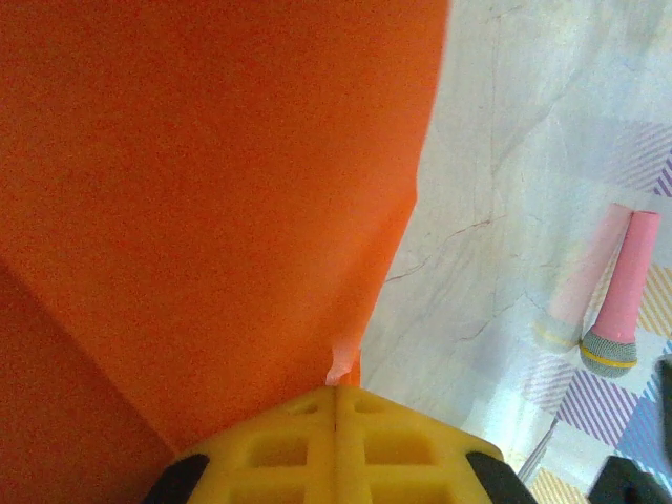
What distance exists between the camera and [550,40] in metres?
0.116

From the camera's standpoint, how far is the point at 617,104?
20.3 cm

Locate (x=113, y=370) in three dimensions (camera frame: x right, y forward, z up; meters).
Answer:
(-0.027, 0.051, -0.015)

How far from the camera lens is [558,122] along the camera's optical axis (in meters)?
0.145

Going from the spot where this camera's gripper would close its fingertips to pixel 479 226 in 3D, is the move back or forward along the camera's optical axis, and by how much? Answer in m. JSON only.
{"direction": "forward", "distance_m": 0.032}

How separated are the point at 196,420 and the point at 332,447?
0.071ft

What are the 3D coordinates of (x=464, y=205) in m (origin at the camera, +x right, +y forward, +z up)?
(0.037, 0.112, 0.013)

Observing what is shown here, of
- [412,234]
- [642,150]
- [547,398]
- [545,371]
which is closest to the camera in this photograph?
[412,234]

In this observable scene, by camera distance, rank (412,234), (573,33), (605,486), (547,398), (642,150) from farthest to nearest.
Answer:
(547,398)
(642,150)
(605,486)
(573,33)
(412,234)

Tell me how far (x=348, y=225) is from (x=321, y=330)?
21 millimetres

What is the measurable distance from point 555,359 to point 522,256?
0.239 meters

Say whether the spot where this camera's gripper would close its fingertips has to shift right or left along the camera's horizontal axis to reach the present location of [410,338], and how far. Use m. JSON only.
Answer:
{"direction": "right", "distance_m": 0.022}

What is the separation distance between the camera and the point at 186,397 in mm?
61

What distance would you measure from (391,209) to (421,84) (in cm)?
2.4

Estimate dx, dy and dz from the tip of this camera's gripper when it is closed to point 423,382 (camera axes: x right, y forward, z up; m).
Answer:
(0.030, 0.045, -0.008)

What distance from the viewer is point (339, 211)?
0.072 metres

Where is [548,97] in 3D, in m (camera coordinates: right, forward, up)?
(0.070, 0.130, 0.050)

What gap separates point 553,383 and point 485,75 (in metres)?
0.410

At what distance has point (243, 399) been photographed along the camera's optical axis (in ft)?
0.232

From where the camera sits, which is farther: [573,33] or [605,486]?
[605,486]

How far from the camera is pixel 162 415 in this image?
0.059 m

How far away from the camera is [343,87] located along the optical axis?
0.206 ft

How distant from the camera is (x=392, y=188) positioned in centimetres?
8.1

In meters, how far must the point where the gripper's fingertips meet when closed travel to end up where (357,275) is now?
0.033

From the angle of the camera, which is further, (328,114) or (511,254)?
(511,254)

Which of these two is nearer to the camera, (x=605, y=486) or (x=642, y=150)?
(x=605, y=486)

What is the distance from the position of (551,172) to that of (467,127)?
83 millimetres
